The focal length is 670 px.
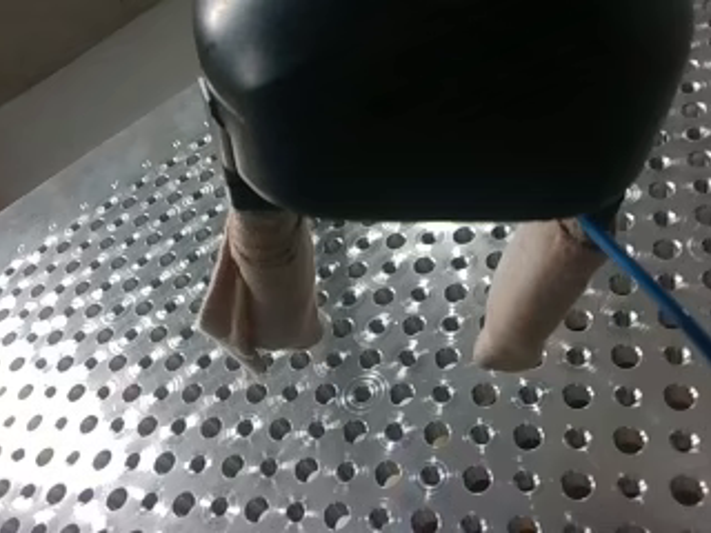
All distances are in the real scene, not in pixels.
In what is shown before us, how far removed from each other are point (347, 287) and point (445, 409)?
7.0 centimetres

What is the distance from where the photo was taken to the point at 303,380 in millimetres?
244

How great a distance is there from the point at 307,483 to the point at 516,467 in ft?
0.220

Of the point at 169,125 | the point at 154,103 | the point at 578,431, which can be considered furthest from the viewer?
the point at 154,103

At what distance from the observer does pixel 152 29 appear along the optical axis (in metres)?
2.303

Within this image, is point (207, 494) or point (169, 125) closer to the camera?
point (207, 494)

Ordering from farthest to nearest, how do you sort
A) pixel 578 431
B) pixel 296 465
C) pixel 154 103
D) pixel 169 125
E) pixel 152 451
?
pixel 154 103 > pixel 169 125 > pixel 152 451 > pixel 296 465 > pixel 578 431

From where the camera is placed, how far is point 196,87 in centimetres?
41.6

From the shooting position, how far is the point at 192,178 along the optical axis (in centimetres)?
35.4

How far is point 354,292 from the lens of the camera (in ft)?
0.866

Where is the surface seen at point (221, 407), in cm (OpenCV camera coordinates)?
(-5.0, 5.2, 25.0)

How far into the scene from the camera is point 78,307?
31.7 cm

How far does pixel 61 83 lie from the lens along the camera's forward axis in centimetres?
228.8

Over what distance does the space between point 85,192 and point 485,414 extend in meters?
0.271

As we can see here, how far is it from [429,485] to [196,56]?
2.050 metres

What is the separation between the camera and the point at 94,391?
27.7cm

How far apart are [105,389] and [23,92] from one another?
2425 millimetres

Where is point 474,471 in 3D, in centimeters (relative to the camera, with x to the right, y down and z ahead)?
(3.6, 6.2, 20.2)

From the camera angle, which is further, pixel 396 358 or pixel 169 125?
pixel 169 125

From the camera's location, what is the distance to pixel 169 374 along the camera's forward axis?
0.884 ft

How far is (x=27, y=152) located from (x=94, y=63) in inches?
17.39

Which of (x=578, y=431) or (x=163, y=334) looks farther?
(x=163, y=334)

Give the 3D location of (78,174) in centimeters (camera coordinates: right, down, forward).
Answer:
(-16.0, -5.3, 39.7)
